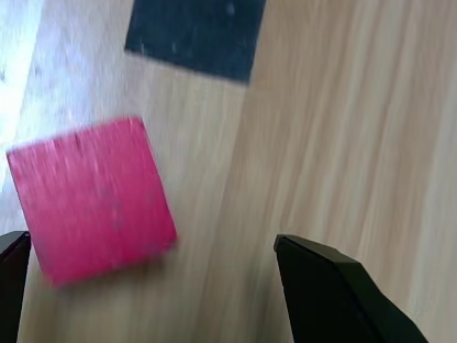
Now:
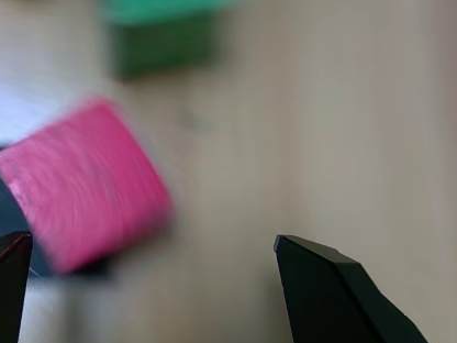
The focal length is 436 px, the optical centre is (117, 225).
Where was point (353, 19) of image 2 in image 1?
out of view
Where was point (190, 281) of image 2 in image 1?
[322, 100]
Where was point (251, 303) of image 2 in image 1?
[372, 138]
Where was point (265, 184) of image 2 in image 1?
[421, 26]
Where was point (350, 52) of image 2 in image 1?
out of view
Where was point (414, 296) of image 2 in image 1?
out of view
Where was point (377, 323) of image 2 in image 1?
on the gripper
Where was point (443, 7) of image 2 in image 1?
out of view
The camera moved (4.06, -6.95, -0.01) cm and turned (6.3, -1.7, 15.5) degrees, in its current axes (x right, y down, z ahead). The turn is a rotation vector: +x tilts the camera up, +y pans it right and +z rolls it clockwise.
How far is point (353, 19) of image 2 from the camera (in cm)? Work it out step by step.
In image 1: out of view, so can't triangulate
Depth by eye ≈ 17.6 cm
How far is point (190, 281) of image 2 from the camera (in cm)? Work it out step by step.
In image 1: (322, 100)
Lens distortion: small
Without the rotation = (322, 100) rotated by (-6.3, 1.7, -15.5) degrees = (297, 98)
Disparity in y = 98 − 281 = -183 px
Pixels from centre = 98 − 225 = -127 px
Depth = (focal length × move down − pixels from centre × move ahead) / disparity = (436 × (-6.95) − (-127) × (-0.01)) / (-183) = (-3030.2 − 1.27) / (-183) = -3031.47 / (-183) = 16.6 cm
